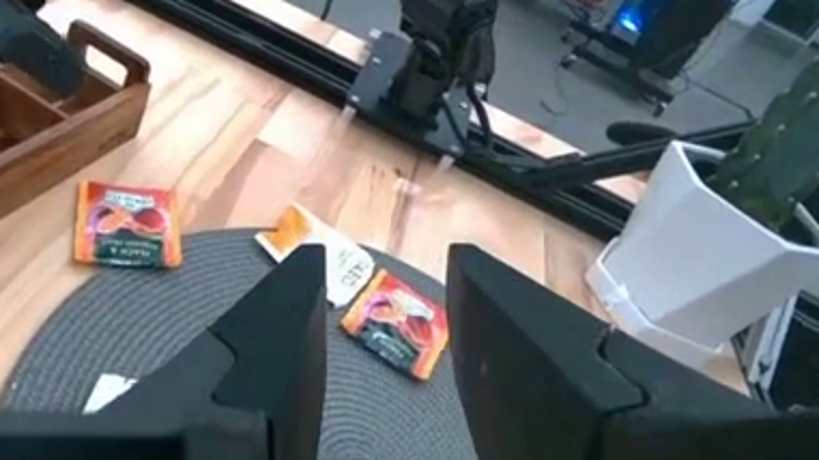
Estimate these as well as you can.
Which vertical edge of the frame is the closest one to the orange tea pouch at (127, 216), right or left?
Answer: left
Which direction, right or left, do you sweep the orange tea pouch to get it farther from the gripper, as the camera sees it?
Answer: left
